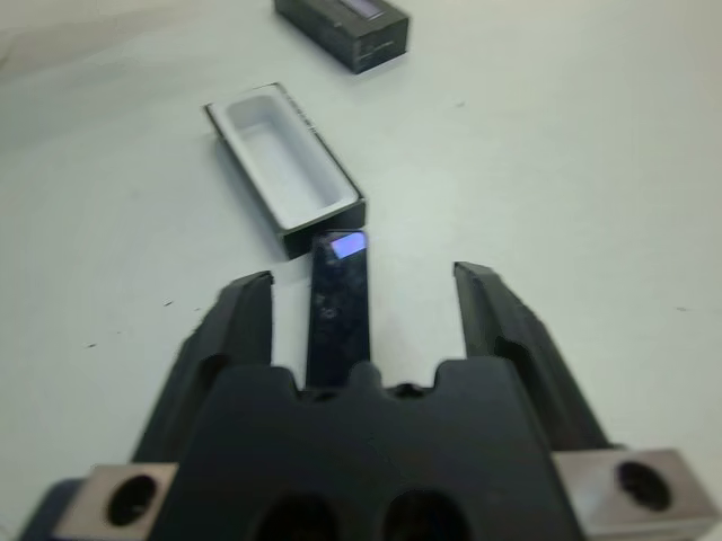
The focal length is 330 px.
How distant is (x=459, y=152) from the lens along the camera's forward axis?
22.3cm

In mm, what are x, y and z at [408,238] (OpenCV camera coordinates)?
(20, -29, 188)

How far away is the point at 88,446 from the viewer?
0.13 meters

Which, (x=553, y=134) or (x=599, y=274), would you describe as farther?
(x=553, y=134)

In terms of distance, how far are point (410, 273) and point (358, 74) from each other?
0.17 meters

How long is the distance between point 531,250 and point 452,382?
0.16 metres

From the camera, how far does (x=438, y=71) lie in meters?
0.26

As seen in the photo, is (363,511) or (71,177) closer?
(363,511)

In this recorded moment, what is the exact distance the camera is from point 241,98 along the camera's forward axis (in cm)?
19.9

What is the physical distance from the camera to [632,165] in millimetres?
231

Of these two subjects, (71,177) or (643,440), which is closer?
(643,440)

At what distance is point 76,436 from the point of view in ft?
0.44

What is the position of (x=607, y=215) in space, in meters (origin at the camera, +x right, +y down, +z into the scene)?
(0.146, -0.046, 0.208)

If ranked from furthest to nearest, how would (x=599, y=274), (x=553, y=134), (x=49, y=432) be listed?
1. (x=553, y=134)
2. (x=599, y=274)
3. (x=49, y=432)

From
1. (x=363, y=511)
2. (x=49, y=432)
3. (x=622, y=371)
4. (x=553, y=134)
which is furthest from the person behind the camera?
(x=553, y=134)

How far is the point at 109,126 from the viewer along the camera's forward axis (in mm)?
213

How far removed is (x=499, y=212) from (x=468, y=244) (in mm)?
33

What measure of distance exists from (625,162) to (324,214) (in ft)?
0.71

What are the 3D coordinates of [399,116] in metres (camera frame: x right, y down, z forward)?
(0.019, -0.122, 0.235)

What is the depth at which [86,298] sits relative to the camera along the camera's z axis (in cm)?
16.1

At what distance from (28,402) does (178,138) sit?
0.540 feet

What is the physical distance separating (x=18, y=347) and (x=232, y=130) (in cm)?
14.8

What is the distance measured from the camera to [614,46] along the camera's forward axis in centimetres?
30.7
